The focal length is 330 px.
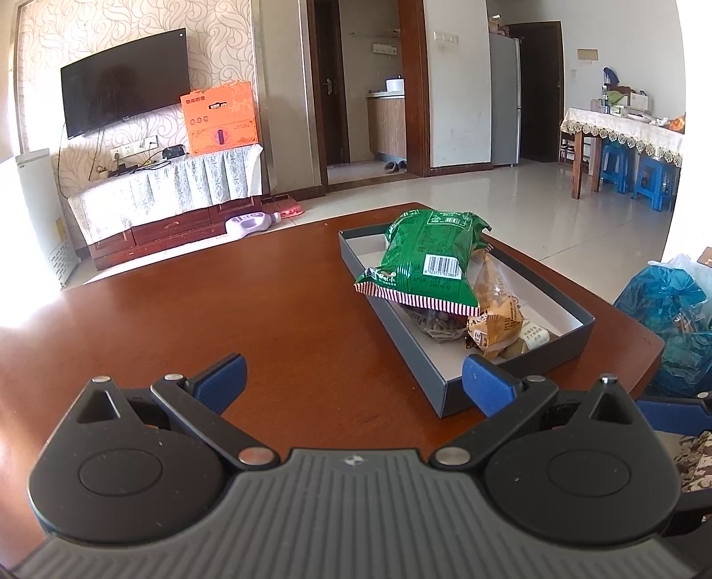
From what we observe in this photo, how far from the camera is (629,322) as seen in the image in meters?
0.306

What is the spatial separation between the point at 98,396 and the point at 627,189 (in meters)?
4.145

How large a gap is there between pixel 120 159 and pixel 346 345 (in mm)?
2295

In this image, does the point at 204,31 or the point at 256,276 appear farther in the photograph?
the point at 204,31

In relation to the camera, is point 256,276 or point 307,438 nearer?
point 307,438

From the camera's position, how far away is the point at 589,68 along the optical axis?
288.7 cm

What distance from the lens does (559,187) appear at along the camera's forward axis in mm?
2628

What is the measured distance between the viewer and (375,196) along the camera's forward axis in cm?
239.5

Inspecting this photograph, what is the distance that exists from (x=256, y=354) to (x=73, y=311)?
393 mm

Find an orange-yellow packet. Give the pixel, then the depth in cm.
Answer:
[496,307], 25.7 cm

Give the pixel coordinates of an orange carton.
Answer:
[220, 118]

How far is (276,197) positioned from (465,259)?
218.6 centimetres

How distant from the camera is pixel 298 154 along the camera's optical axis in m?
2.314

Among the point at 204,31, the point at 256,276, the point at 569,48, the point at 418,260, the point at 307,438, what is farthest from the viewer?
the point at 569,48

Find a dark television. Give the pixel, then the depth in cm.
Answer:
(124, 80), 145.6 cm

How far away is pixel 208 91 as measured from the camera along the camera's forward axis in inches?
58.71

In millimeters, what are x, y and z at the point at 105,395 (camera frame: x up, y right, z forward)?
(-34, -74, 73)

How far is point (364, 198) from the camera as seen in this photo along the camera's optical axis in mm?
2350

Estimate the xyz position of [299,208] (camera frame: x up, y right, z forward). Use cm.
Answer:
(46.5, -37.6, 212.3)

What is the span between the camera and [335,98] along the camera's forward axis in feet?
11.236

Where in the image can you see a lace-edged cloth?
(623, 129)

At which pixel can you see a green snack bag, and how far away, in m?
[430, 258], 0.294 m
